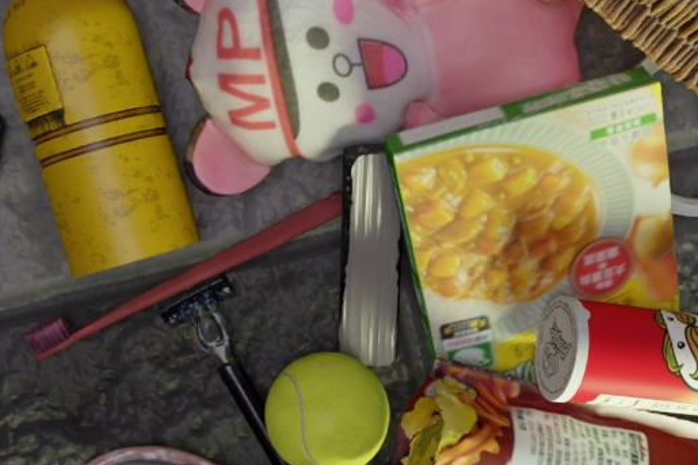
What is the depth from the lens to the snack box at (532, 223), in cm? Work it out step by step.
Edges: (405, 255), (670, 184)
Physical size across the view ~ 13.8 cm
Size in the image = sqrt((670 - 405)**2 + (255 - 184)**2) = 274 px
Focal length ~ 1240 px
Distance = focal length * physical size / size in the image = 1240 * 13.8 / 274 = 62.5 cm
